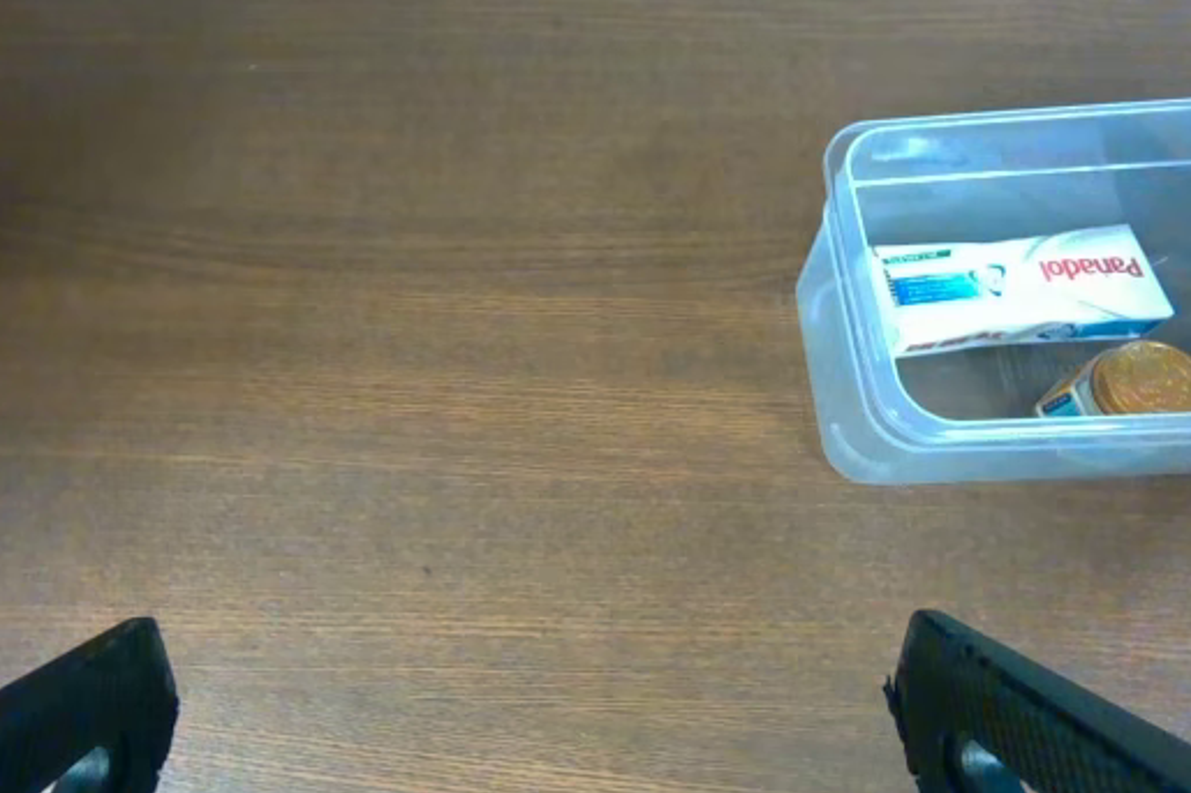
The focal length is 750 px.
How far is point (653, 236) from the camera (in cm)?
39.5
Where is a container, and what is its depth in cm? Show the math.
Location: (1164, 167)
Edges: (1033, 112), (1049, 477)
Apparent span = √((1049 − 1033)² + (477 − 112)²) = 365 px
Real span ≈ 15.5 cm
Depth = focal length × real span ÷ apparent span = 750 × 15.5 ÷ 365 = 31.8 cm
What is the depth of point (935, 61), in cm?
43.0
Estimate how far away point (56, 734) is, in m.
0.073
